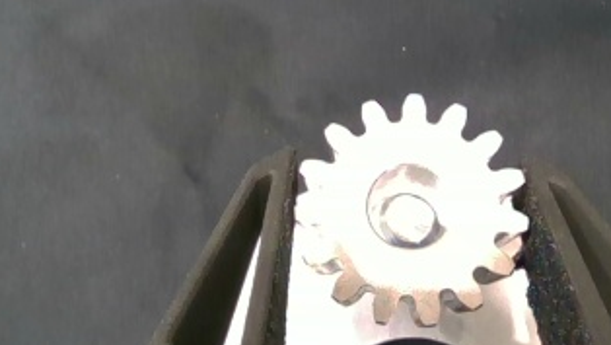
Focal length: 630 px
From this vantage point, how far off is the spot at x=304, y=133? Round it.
18 cm from the camera.
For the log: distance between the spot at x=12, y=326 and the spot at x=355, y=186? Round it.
Approximately 12 cm.
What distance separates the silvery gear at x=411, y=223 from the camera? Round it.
About 11 cm from the camera.
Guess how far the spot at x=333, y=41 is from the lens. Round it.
It's about 18 cm away.
